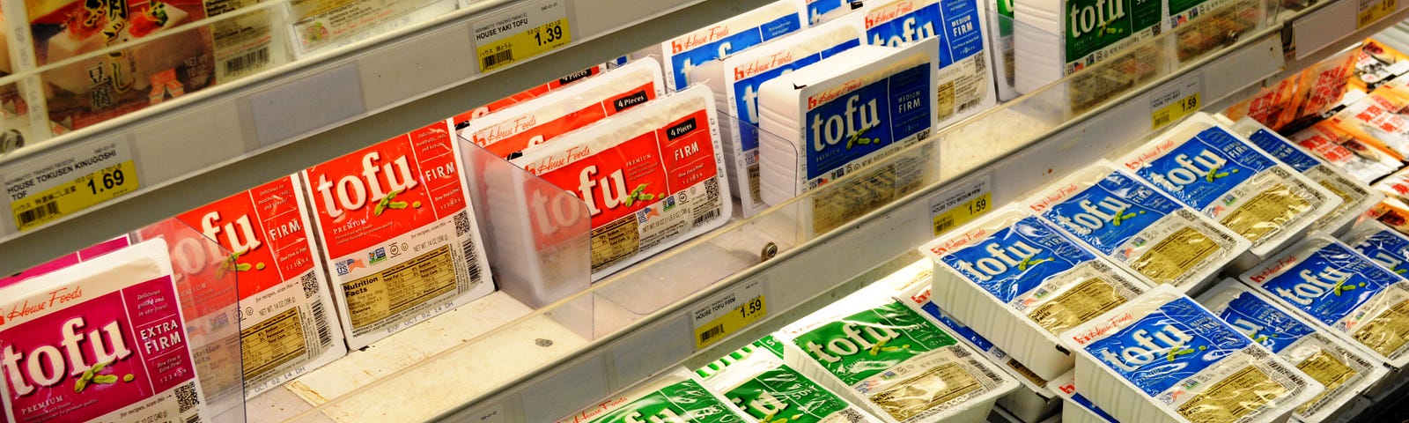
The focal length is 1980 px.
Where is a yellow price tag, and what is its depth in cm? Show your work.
Pixel: (75, 195)
Opposite edges: (14, 218), (136, 173)
Apparent span = √((136 − 14)² + (218 − 173)²) = 130 px
Real span ≈ 6.0 cm
Distance = focal length × real span / apparent span = 1980 × 6.0 / 130 = 91.4 cm
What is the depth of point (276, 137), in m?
0.966
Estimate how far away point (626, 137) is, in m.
1.192
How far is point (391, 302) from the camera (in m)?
1.165
